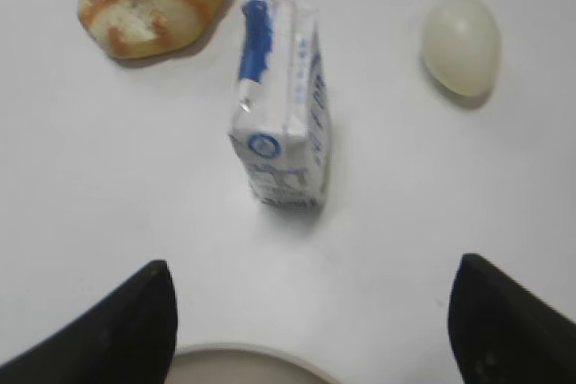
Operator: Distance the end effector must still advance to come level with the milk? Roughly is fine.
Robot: 9 cm.
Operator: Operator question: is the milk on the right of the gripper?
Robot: No.
